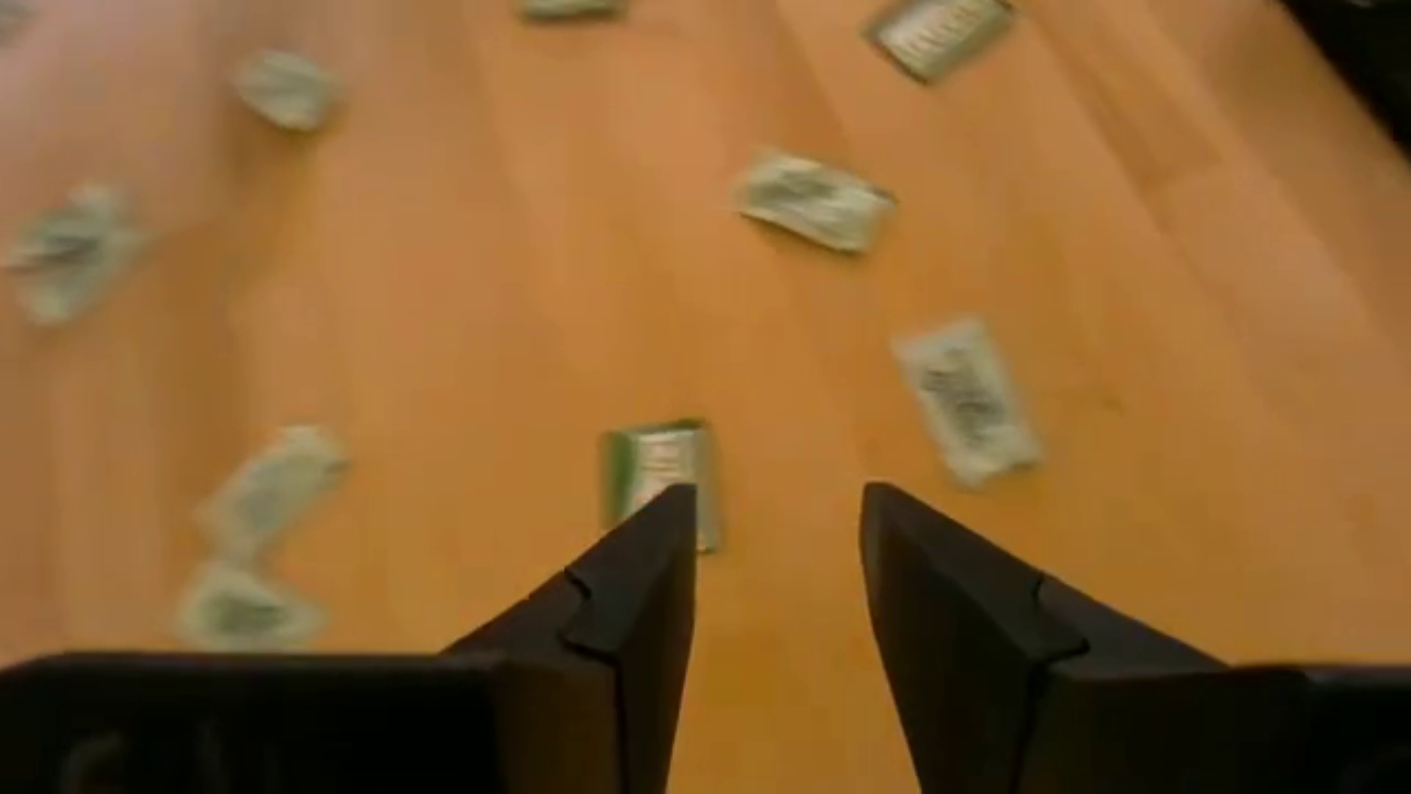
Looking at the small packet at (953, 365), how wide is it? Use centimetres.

3.2cm

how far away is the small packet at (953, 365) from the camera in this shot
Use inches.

10.5in

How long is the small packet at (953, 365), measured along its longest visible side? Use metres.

0.057m

